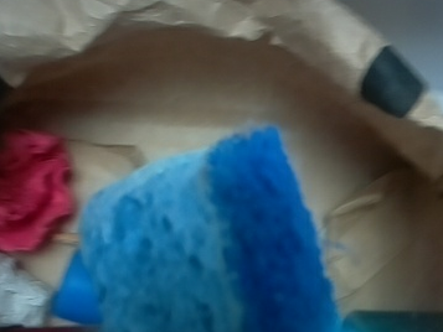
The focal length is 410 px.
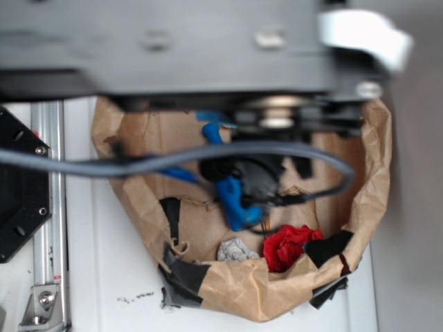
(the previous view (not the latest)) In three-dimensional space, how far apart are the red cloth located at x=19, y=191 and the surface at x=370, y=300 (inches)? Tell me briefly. Approximately 7.3 inches.
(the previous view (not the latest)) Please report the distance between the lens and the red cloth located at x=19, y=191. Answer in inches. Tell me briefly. It's about 7.1 inches away.
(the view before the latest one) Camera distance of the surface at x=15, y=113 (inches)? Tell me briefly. Close to 7.7 inches.
